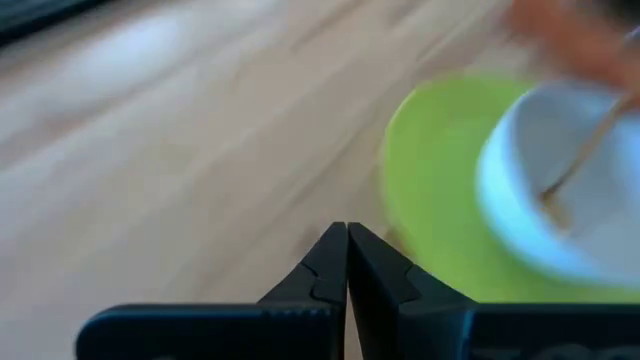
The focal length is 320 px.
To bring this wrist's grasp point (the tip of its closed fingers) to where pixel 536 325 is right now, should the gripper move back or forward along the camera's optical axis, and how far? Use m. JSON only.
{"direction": "back", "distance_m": 0.074}

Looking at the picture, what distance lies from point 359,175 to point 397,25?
171 millimetres

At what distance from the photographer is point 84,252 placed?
0.653 ft

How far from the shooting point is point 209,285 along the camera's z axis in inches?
8.03

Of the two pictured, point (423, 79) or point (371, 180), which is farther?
point (423, 79)

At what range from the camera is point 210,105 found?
251 mm

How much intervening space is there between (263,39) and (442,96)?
164 mm

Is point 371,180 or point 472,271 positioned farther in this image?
point 371,180

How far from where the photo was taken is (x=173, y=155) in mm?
232

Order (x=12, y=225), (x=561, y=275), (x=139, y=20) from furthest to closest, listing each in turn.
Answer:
(x=139, y=20)
(x=561, y=275)
(x=12, y=225)

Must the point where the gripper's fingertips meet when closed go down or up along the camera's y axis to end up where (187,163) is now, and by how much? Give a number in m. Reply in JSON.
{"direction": "up", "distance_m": 0.033}

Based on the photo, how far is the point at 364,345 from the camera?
0.271 feet

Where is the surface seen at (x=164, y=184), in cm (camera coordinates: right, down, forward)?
(-10.9, 0.1, 22.3)

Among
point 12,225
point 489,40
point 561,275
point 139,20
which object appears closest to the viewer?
point 12,225

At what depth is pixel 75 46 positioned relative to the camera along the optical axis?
9.88 inches

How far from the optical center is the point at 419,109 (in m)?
0.27

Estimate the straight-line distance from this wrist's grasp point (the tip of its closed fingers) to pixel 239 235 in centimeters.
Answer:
12.9

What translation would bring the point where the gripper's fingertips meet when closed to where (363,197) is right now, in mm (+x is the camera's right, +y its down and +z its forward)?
(20, -8, 134)

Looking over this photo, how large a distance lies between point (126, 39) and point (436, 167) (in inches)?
10.64

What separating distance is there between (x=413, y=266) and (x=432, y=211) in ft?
0.57

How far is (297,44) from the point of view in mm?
288

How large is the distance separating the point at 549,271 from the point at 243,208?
22.2 centimetres

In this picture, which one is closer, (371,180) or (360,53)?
(371,180)

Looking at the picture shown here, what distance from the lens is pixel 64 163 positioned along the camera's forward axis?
217 millimetres

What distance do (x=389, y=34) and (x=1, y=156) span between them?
0.32m

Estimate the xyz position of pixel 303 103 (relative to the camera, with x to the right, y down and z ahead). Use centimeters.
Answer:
(-1.6, -6.6, 26.6)

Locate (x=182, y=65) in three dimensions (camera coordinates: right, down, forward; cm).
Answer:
(-11.3, -9.5, 26.1)
